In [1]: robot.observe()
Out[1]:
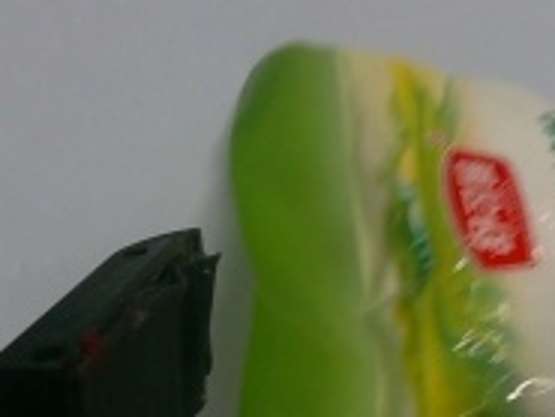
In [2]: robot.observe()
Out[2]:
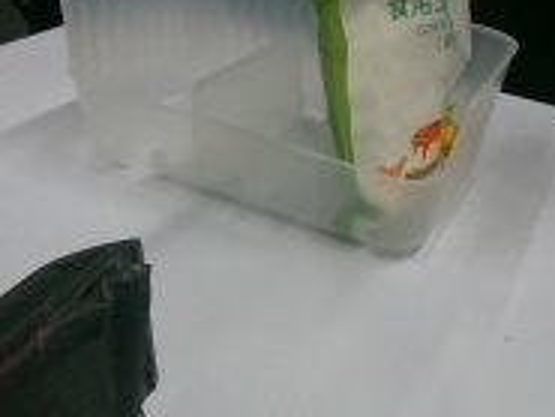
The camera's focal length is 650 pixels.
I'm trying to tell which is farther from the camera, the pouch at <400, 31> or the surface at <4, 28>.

surface at <4, 28>

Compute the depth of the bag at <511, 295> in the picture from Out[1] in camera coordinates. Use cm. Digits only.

12.8

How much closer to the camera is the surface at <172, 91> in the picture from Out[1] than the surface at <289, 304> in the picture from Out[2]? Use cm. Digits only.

9.6

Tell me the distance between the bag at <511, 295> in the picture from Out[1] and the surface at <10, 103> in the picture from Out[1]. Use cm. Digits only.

15.0

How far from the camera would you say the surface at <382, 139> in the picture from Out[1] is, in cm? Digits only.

16.6

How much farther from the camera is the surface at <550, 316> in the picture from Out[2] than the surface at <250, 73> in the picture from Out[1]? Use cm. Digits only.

8.7

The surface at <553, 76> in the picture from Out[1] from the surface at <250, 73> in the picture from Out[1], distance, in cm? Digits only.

11.5

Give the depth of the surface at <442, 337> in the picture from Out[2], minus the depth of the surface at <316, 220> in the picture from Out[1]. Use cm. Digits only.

13.9

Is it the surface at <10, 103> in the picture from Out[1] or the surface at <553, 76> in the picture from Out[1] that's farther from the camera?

surface at <553, 76> in the picture from Out[1]

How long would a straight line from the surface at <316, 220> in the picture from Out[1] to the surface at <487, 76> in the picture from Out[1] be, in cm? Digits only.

11.8

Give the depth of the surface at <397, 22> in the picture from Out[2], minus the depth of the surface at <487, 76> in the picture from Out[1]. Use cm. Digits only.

7.7

